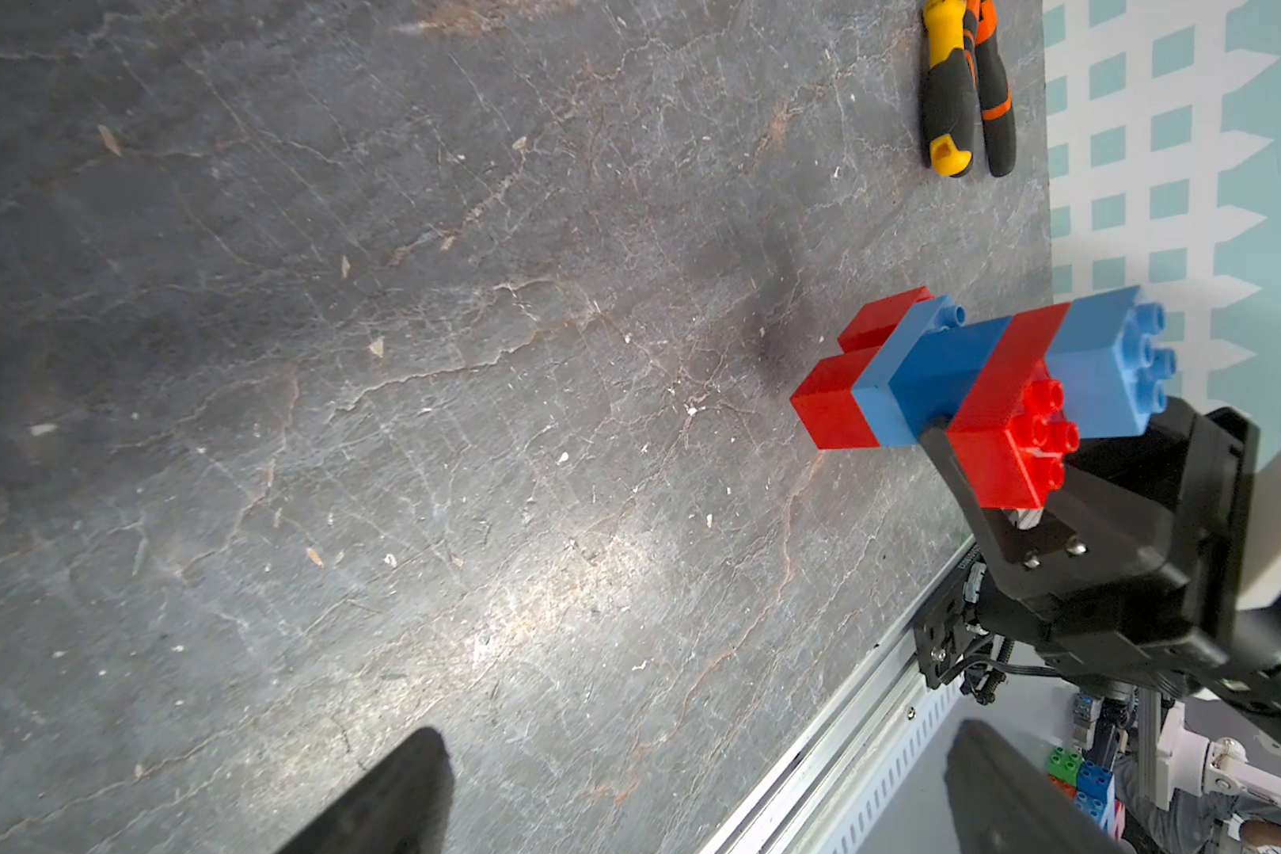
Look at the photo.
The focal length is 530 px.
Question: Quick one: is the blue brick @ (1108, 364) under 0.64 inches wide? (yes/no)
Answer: No

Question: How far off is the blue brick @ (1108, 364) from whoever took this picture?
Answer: Approximately 15.7 centimetres

